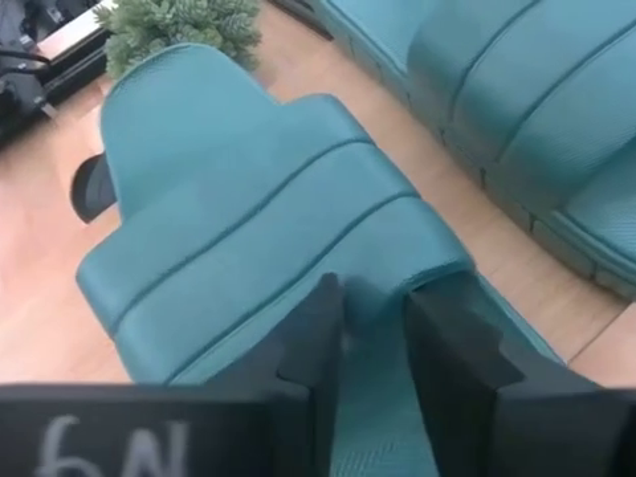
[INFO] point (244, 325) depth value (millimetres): 118
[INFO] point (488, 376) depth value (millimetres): 62
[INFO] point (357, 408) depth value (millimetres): 121
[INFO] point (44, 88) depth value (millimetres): 601
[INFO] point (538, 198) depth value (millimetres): 143
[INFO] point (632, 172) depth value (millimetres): 131
